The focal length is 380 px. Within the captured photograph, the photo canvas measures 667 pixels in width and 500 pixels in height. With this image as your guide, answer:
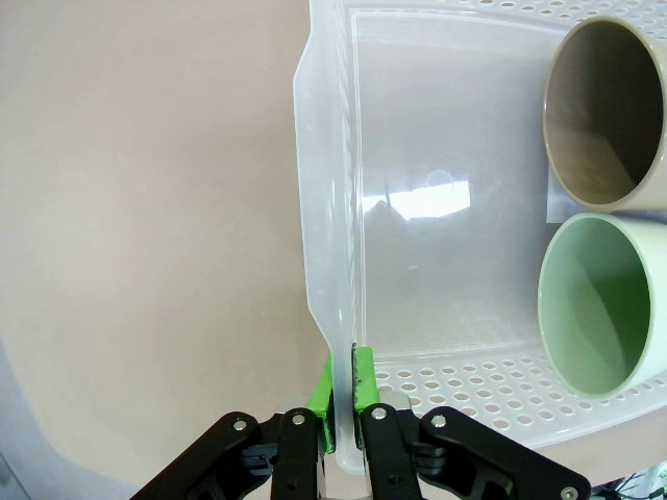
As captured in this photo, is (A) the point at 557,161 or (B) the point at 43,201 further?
(B) the point at 43,201

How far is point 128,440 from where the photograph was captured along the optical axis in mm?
264

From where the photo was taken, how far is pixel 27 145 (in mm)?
210

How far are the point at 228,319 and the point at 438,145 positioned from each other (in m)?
0.164

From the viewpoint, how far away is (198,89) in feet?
0.659

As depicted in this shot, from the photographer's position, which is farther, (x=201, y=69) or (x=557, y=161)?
(x=201, y=69)

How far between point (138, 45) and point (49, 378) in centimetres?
27.6

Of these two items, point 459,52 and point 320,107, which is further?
point 459,52

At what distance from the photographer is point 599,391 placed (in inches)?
5.33

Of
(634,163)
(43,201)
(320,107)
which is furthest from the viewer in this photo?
(43,201)

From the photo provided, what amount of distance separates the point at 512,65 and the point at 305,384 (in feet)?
0.784

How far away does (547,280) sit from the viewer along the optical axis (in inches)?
7.01

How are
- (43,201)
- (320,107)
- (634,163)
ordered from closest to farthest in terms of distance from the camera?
(320,107) < (634,163) < (43,201)

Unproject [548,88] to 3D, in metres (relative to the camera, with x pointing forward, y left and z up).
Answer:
(0.164, -0.120, 0.091)

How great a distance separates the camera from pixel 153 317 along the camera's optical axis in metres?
0.235

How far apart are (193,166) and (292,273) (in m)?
0.088

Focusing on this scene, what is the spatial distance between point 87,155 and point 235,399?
0.643 ft

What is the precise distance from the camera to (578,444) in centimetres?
25.3

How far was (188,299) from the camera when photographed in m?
0.231

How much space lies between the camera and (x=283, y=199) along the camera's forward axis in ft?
0.704

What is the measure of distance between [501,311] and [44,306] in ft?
1.094

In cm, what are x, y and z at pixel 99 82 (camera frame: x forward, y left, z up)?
(20.0, 14.9, 11.6)

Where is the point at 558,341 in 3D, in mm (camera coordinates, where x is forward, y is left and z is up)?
(170, -123, -44)
